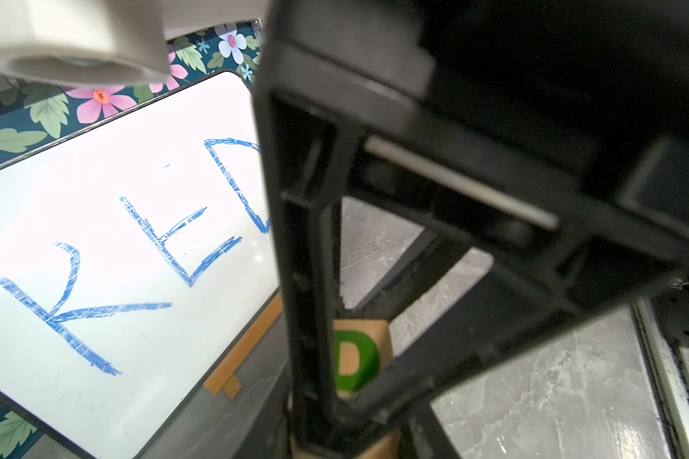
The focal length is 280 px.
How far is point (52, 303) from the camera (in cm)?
27.3
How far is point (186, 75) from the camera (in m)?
0.554
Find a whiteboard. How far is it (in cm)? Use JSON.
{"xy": [123, 275], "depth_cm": 31.4}
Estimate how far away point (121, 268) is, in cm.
31.3
